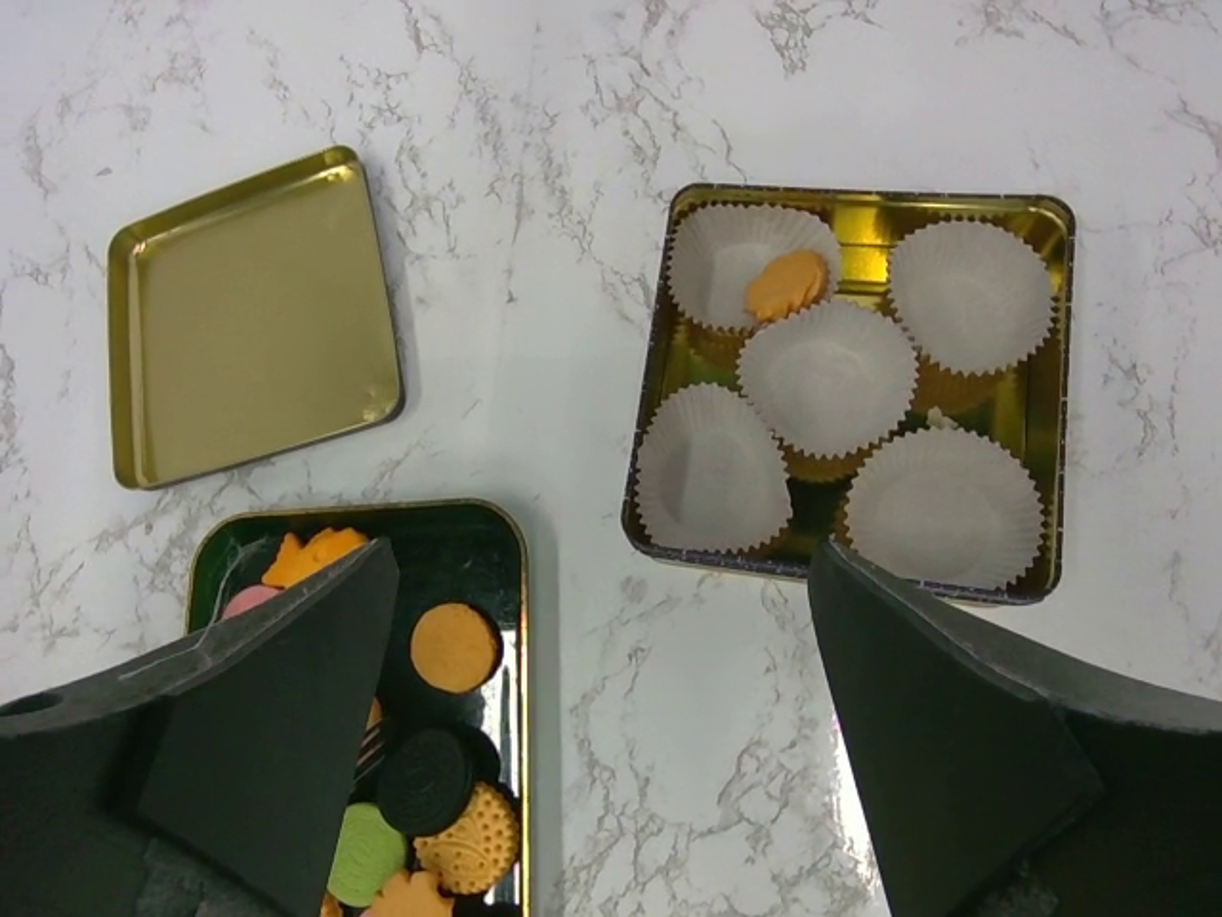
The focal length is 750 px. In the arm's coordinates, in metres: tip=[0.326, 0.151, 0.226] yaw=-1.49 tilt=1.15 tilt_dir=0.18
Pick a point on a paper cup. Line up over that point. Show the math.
Paper cup: at (711, 469)
Going straight down, the gripper lands at: (699, 622)
Gap right in the picture ≈ 0.010 m
Gap up in the picture ≈ 0.065 m
Picture right, in the arm's axes = (cos(yaw), sin(yaw)) = (cos(-1.49), sin(-1.49)) = (0.081, -0.997)
Picture up, in the arm's axes = (-sin(yaw), cos(yaw)) = (0.997, 0.081)
Move = gap right × picture right + gap up × picture up = 0.010 × (0.081, -0.997) + 0.065 × (0.997, 0.081) = (0.066, -0.005) m
New position = tip + move = (0.326, 0.151) + (0.066, -0.005) = (0.392, 0.146) m
Length of the move = √(0.066² + (-0.005)²) = 0.066 m
Lined up before moving (within 0.02 m)? 0.066 ≥ 0.02, so no
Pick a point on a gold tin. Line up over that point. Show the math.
Gold tin: at (252, 333)
Going straight down, the gripper lands at: (699, 622)
Gap right in the picture ≈ -0.254 m
Gap up in the picture ≈ 0.171 m
Picture right, in the arm's axes = (cos(yaw), sin(yaw)) = (cos(-1.49), sin(-1.49)) = (0.081, -0.997)
Picture up, in the arm's axes = (-sin(yaw), cos(yaw)) = (0.997, 0.081)
Move = gap right × picture right + gap up × picture up = -0.254 × (0.081, -0.997) + 0.171 × (0.997, 0.081) = (0.150, 0.267) m
New position = tip + move = (0.326, 0.151) + (0.150, 0.267) = (0.476, 0.418) m
Length of the move = √(0.150² + 0.267²) = 0.306 m
Lined up before moving (within 0.02 m)? 0.306 ≥ 0.02, so no
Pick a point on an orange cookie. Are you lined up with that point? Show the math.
Orange cookie: at (472, 854)
Going straight down, the gripper lands at: (699, 622)
Gap right in the picture ≈ -0.104 m
Gap up in the picture ≈ -0.101 m
Picture right, in the arm's axes = (cos(yaw), sin(yaw)) = (cos(-1.49), sin(-1.49)) = (0.081, -0.997)
Picture up, in the arm's axes = (-sin(yaw), cos(yaw)) = (0.997, 0.081)
Move = gap right × picture right + gap up × picture up = -0.104 × (0.081, -0.997) + (-0.101) × (0.997, 0.081) = (-0.109, 0.096) m
New position = tip + move = (0.326, 0.151) + (-0.109, 0.096) = (0.217, 0.247) m
Length of the move = √((-0.109)² + 0.096²) = 0.145 m
Lined up (within 0.02 m)? 0.145 ≥ 0.02, so no
